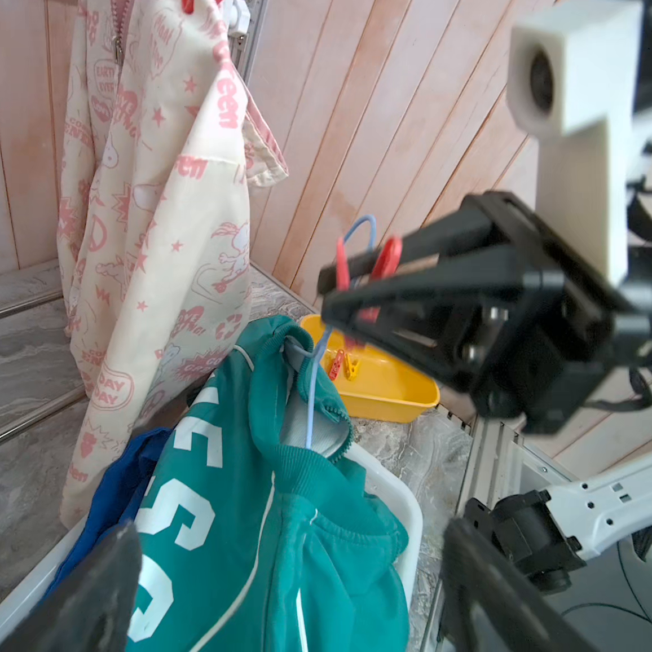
The fingertips would draw level with the teal jacket after a forward move of 0.090 m.
To aim directly at the teal jacket, the end effector must shift, in its own camera frame, down.
In the left-right direction, the teal jacket is displaced from the claw by 0.012 m left.
